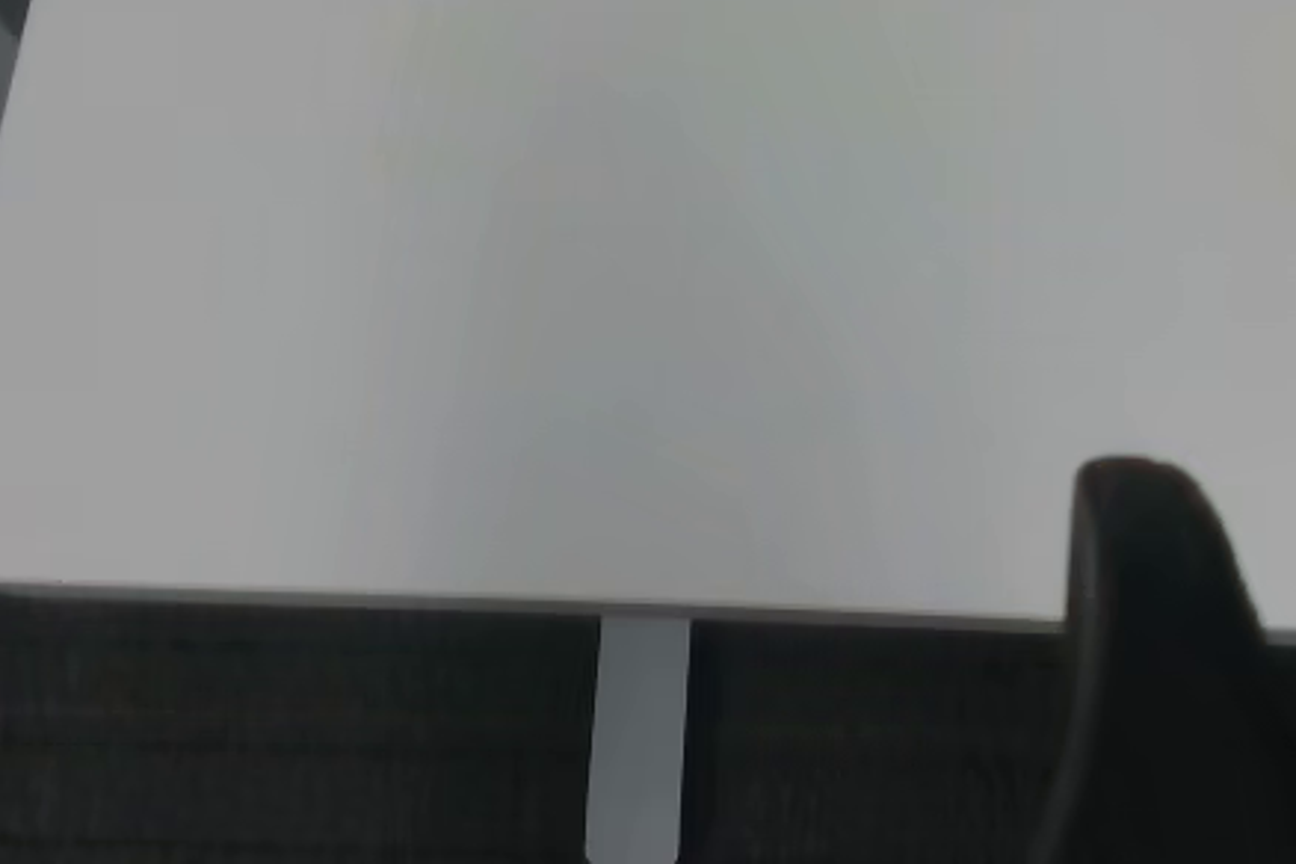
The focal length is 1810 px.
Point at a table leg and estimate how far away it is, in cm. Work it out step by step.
Pixel: (637, 758)
Opposite edges: (593, 739), (681, 743)
Size in pixels = √((681 − 593)² + (743 − 739)²) = 88 px
Actual size ≈ 6.3 cm
Depth = focal length × actual size / size in pixels = 1810 × 6.3 / 88 = 129.6 cm
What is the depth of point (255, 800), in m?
1.295
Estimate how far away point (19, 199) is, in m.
0.526
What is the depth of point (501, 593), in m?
0.474
